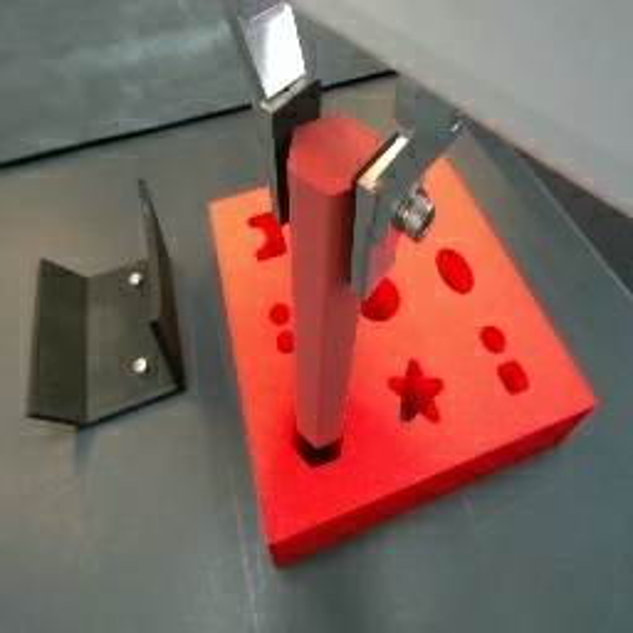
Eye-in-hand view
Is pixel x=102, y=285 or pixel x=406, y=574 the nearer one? pixel x=406, y=574
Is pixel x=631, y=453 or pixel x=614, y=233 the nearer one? pixel x=631, y=453
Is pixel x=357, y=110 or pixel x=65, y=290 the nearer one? pixel x=65, y=290
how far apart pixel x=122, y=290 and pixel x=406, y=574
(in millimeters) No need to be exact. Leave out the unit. 298
